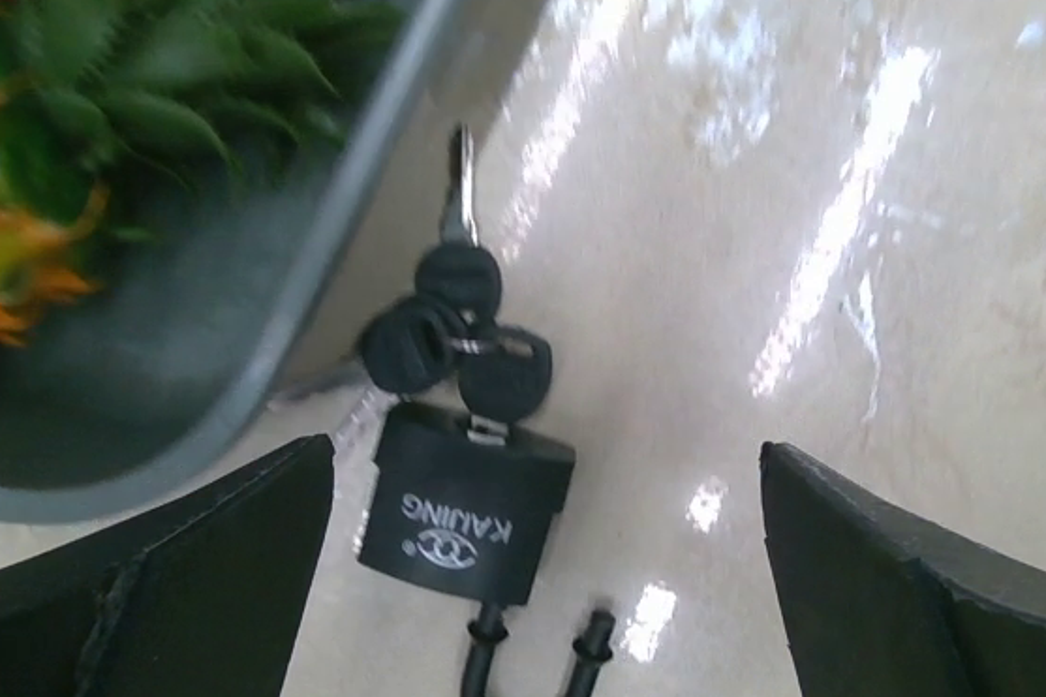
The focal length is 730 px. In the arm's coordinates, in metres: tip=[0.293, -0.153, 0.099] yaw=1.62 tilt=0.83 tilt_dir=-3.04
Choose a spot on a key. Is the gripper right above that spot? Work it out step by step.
Key: pixel (504, 380)
Going straight down, the gripper lands at: (569, 411)
Offset right in the picture ≈ -0.018 m
Offset up in the picture ≈ 0.011 m
Picture right, in the arm's axes = (cos(yaw), sin(yaw)) = (cos(1.62), sin(1.62)) = (-0.049, 0.999)
Picture up, in the arm's axes = (-sin(yaw), cos(yaw)) = (-0.999, -0.049)
Move = offset right * picture right + offset up * picture up = -0.018 * (-0.049, 0.999) + 0.011 * (-0.999, -0.049) = (-0.010, -0.019) m
Goal = tip + move = (0.293, -0.153) + (-0.010, -0.019) = (0.283, -0.172) m
Distance to move = sqrt((-0.010)^2 + (-0.019)^2) = 0.021 m
Lined up (within 0.02 m)? 0.021 >= 0.02, so no
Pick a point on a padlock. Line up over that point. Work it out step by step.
Padlock: pixel (462, 511)
Going straight down, the gripper lands at: (569, 411)
Offset right in the picture ≈ -0.028 m
Offset up in the picture ≈ -0.026 m
Picture right, in the arm's axes = (cos(yaw), sin(yaw)) = (cos(1.62), sin(1.62)) = (-0.049, 0.999)
Picture up, in the arm's axes = (-sin(yaw), cos(yaw)) = (-0.999, -0.049)
Move = offset right * picture right + offset up * picture up = -0.028 * (-0.049, 0.999) + (-0.026) * (-0.999, -0.049) = (0.027, -0.027) m
Goal = tip + move = (0.293, -0.153) + (0.027, -0.027) = (0.320, -0.180) m
Distance to move = sqrt(0.027^2 + (-0.027)^2) = 0.038 m
Lined up already (within 0.02 m)? 0.038 >= 0.02, so no
